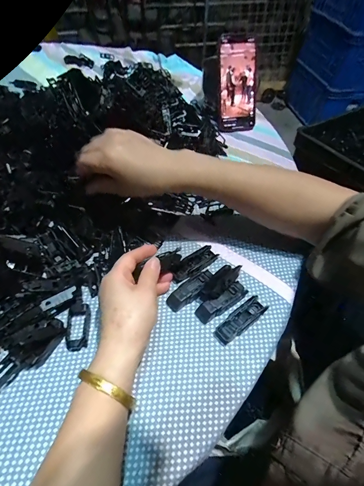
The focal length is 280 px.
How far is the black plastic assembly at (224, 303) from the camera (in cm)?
32.1
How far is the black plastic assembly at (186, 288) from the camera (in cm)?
32.8
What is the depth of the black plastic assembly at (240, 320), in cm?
31.0
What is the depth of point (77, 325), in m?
0.296
